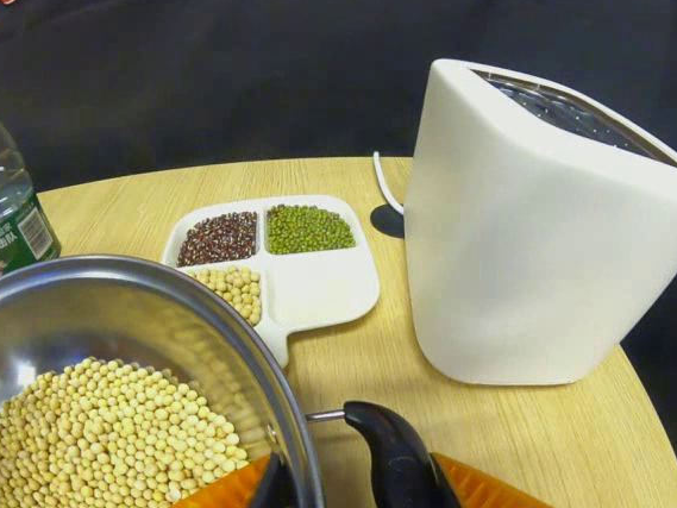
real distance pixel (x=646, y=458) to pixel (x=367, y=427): 195 mm
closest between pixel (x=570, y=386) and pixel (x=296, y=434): Pixel (x=296, y=434)
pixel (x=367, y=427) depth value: 125 mm
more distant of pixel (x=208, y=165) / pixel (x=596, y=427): Pixel (x=208, y=165)
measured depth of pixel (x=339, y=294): 248 mm
